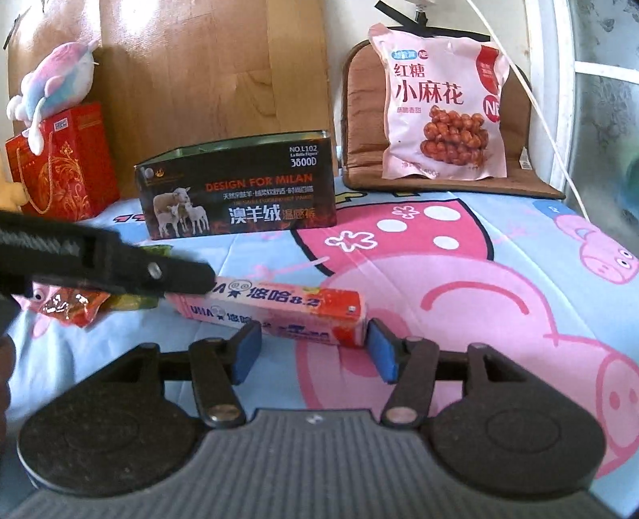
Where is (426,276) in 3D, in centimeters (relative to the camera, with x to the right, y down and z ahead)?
(7.5, 1.2, 20.0)

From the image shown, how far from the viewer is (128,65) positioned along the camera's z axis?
36.0 centimetres

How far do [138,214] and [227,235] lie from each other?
7.57 inches

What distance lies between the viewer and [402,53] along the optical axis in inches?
12.71

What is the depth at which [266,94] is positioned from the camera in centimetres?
41.7

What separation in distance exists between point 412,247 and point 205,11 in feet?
1.53

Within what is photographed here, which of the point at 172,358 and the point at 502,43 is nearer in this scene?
the point at 172,358

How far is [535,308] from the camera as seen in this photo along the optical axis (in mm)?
159

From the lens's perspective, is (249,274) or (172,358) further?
(249,274)

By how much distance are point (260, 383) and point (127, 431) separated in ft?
0.32

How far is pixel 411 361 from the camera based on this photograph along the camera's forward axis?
0.261 feet

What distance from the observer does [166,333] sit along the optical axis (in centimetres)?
16.5

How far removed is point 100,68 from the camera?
35.2 cm

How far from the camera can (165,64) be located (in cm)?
37.1

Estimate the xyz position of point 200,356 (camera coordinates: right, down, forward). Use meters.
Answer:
(-0.035, 0.029, 0.080)

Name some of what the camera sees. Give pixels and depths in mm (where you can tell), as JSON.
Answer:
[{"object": "brown cushion", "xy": [360, 118], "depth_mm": 438}, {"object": "plush toy", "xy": [54, 77]}, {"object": "red gift bag", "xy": [64, 163], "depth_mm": 336}, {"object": "big pink snack bag", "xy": [441, 98], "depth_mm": 335}]

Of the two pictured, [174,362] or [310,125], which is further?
[310,125]

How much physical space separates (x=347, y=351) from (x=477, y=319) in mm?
81
